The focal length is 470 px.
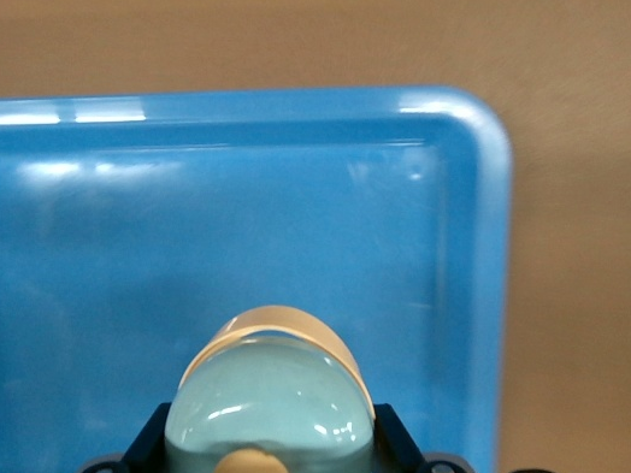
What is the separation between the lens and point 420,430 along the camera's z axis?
264mm

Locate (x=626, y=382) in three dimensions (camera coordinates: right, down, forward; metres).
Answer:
(0.175, 0.082, 0.260)

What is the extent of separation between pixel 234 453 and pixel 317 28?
201mm

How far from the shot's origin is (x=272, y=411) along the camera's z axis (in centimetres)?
11.4

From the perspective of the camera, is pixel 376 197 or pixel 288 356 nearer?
pixel 288 356

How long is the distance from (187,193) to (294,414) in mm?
160

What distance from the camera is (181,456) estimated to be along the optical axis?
117mm

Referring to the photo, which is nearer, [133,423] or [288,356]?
[288,356]

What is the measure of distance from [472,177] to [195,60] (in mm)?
149

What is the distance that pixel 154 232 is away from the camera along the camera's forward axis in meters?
0.249

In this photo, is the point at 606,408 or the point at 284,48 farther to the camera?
the point at 606,408

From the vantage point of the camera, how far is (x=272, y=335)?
0.138 meters

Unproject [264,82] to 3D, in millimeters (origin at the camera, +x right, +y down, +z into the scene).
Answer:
(-26, -78, 239)

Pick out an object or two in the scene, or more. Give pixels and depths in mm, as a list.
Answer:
- tray (467, 201): 225 mm
- bell (267, 401): 115 mm

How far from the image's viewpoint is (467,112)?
208 millimetres

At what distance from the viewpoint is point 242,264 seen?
251mm

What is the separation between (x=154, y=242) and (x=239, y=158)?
0.213ft

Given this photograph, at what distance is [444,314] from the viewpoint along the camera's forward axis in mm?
247
